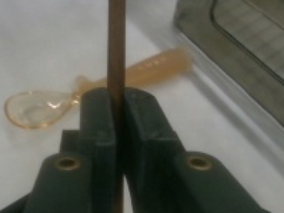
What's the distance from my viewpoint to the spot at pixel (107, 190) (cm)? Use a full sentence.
The z-distance from the camera to the spot at pixel (107, 190) is 7.4 cm.

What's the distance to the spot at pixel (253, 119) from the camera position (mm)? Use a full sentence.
The z-distance from the camera to the spot at pixel (253, 119) is 216 mm.

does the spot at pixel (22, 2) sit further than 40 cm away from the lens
no

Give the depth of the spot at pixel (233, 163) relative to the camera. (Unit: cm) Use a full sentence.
The spot at pixel (233, 163) lies at roughly 20.0 cm from the camera.

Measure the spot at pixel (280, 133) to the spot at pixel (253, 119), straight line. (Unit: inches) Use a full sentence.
The distance of the spot at pixel (280, 133) from the spot at pixel (253, 119) is about 0.7 in.

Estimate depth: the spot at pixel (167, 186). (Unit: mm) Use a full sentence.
The spot at pixel (167, 186) lies at roughly 76 mm from the camera.

